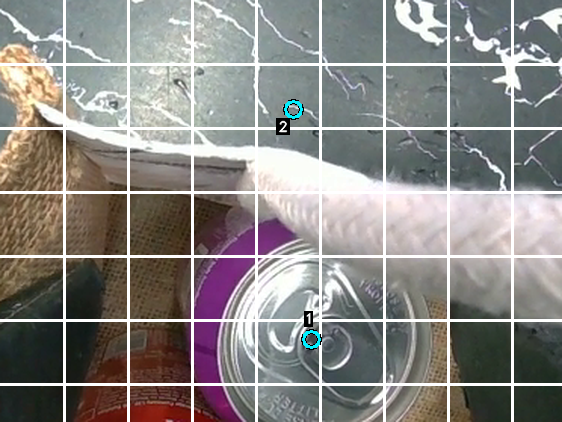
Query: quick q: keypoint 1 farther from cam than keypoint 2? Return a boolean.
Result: false
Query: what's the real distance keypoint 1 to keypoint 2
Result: The actual distance between keypoint 1 and keypoint 2 is close to 5.4 inches.
